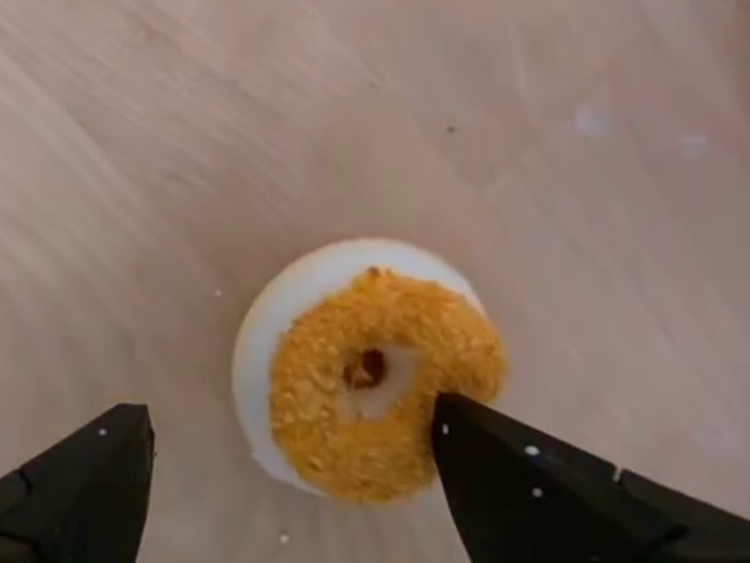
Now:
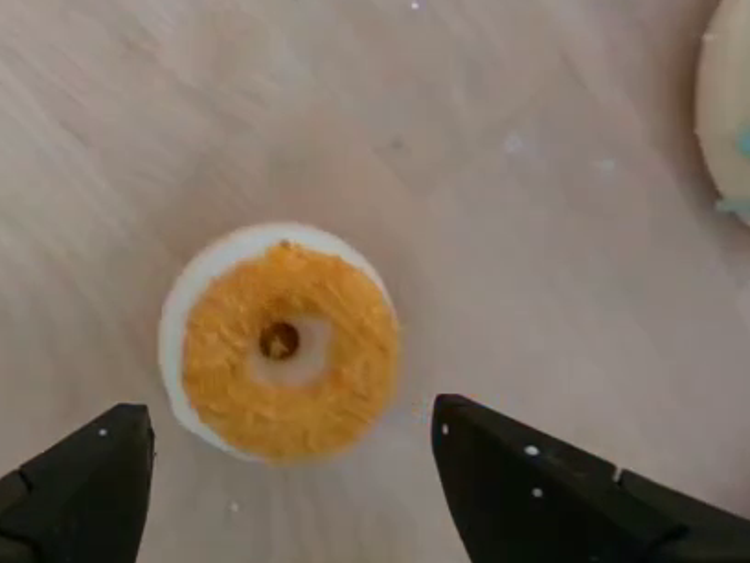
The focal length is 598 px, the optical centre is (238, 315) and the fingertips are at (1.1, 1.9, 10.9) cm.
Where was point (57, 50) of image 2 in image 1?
[70, 41]
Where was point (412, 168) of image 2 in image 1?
[473, 154]
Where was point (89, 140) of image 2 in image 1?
[106, 140]
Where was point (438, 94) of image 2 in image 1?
[500, 69]
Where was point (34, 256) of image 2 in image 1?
[54, 270]
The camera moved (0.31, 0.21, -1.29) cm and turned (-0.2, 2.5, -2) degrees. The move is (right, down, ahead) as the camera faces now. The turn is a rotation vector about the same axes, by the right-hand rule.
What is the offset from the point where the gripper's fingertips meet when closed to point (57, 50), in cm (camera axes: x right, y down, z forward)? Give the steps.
Same point in image 1: (70, 41)
Lens distortion: small
Without the rotation = (70, 41) rotated by (0.2, -2.5, 2) degrees = (51, 29)
Parallax in y = 29 - 50 = -21 px
Pixels from centre = 29 - 315 = -286 px
Depth = (focal length · move down - pixels from centre · move ahead) / parallax = (598 · 0.21 - (-286) · (-1.29)) / (-21) = (125.58 - 368.94) / (-21) = -243.36 / (-21) = 11.6 cm
Right of the camera = (x - centre x) · depth / focal length = (57 - 238) · 11.6 / 598 = -3.5 cm
Down from the camera = (y - centre y) · depth / focal length = (50 - 315) · 11.6 / 598 = -5.1 cm
Offset = (right, down, depth) - fingertips = (-3.5, -5.1, 11.6) - (1.1, 1.9, 10.9) = (-4.6, -7.0, 0.7) cm
Between the fingers? no
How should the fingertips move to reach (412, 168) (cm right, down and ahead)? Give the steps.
Same point in image 1: (473, 154)
Lens distortion: small
Without the rotation = (473, 154) rotated by (0.2, -2.5, 2) degrees = (449, 162)
Parallax in x = 449 - 412 = 37 px
Pixels from centre = 449 - 238 = 211 px
Depth = (focal length · move right - pixels from centre · move ahead) / parallax = (598 · 0.31 - 211 · (-1.29)) / 37 = (185.38 - (-272.19)) / 37 = 457.57 / 37 = 12.4 cm
Right of the camera = (x - centre x) · depth / focal length = (412 - 238) · 12.4 / 598 = 3.6 cm
Down from the camera = (y - centre y) · depth / focal length = (168 - 315) · 12.4 / 598 = -3.0 cm
Offset = (right, down, depth) - fingertips = (3.6, -3.0, 12.4) - (1.1, 1.9, 10.9) = (2.5, -4.9, 1.5) cm
Between the fingers? no
